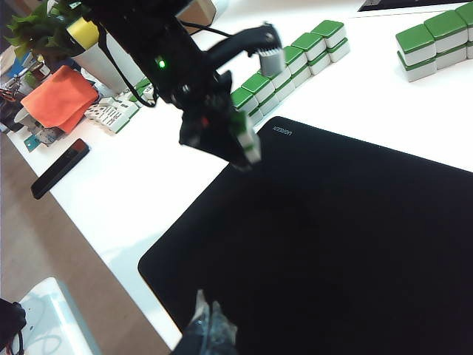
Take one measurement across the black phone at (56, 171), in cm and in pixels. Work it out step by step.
Real size ≈ 15.7 cm
Edge pixels: (32, 195), (85, 143)
Apparent size = √((85 − 32)² + (195 − 143)²) = 74 px
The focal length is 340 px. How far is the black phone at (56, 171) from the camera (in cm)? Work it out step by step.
Depth = focal length × real size / apparent size = 340 × 15.7 / 74 = 72.1 cm
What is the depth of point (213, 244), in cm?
39.6
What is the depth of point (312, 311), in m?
0.292
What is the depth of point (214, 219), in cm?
42.1
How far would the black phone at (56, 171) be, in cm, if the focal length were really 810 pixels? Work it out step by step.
Depth = focal length × real size / apparent size = 810 × 15.7 / 74 = 171.9 cm
